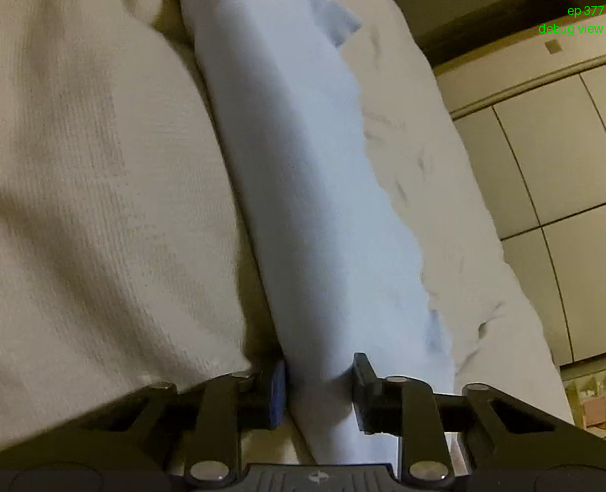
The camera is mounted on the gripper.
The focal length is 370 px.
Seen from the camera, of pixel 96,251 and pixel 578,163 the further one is pixel 578,163.
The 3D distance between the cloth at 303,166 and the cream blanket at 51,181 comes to 0.099 m.
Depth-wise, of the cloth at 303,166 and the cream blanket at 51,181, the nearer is the cream blanket.
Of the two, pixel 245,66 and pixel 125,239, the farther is pixel 245,66.
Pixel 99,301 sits 0.090 m from the camera.
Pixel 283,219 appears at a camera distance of 0.149 m.
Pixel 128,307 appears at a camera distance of 0.095 m.
